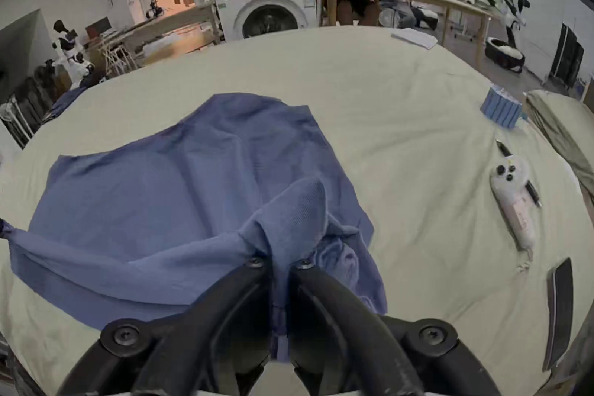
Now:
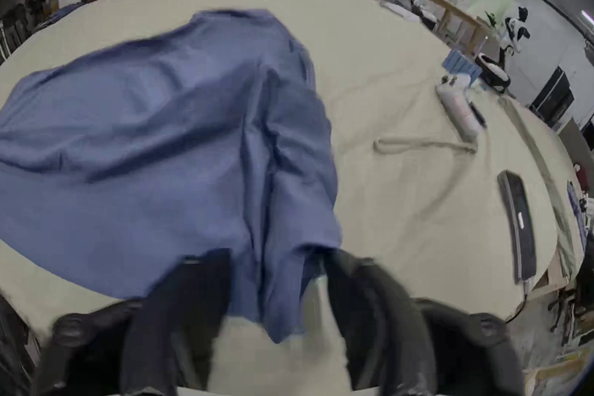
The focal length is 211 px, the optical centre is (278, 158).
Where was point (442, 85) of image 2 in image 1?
[497, 177]
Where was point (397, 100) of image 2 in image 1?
[455, 240]
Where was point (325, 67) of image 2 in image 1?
[370, 219]
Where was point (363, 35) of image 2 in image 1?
[399, 114]
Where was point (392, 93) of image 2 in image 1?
[450, 228]
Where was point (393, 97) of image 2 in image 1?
[451, 237]
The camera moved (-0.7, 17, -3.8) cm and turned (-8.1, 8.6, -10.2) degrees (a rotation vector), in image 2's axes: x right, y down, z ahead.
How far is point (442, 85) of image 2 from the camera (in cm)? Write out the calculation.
In image 1: (497, 177)
Lens distortion: too large to triangulate
Estimated depth ≈ 26.9 cm
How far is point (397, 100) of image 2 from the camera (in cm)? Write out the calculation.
In image 1: (455, 240)
Lens distortion: too large to triangulate
Estimated depth ≈ 24.4 cm
